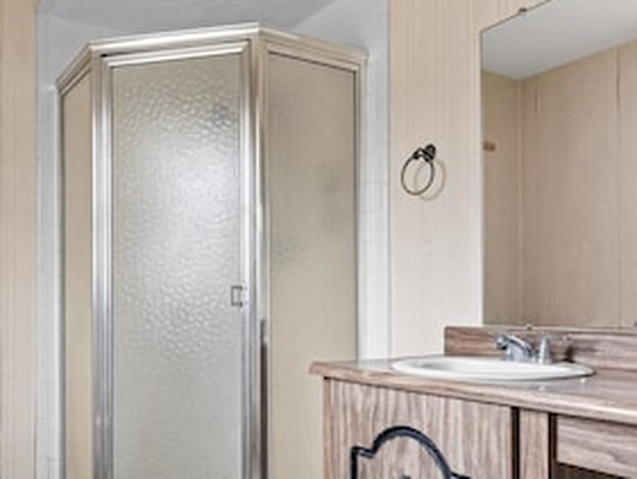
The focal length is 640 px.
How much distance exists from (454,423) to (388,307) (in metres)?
1.01

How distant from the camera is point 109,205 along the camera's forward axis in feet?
7.48

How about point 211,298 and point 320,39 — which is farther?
point 320,39

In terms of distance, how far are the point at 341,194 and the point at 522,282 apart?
77 cm

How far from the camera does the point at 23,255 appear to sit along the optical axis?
2.53 meters

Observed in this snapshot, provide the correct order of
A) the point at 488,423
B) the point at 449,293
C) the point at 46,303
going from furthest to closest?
the point at 46,303 → the point at 449,293 → the point at 488,423

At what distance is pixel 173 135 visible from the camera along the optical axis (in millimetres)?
2276

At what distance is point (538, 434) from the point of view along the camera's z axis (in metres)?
1.20

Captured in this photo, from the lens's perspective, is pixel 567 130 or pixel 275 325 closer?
pixel 567 130

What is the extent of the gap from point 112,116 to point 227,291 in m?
0.76

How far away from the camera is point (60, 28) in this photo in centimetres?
274

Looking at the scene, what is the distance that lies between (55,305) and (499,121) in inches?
71.3

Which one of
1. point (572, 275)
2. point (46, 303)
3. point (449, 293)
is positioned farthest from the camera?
point (46, 303)

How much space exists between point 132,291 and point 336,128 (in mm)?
951

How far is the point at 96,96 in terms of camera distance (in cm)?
232

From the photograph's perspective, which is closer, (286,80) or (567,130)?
(567,130)

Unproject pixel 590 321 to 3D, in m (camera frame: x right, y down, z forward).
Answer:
(0.69, 0.22, 1.72)

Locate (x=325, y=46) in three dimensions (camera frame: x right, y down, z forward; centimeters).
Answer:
(1, -67, 242)

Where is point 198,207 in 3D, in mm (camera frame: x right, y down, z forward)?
(-424, -102, 2231)

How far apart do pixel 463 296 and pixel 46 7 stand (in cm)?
201

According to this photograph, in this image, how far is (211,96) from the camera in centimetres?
227

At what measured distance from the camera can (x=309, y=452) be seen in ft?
7.30

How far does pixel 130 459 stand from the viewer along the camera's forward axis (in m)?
2.16
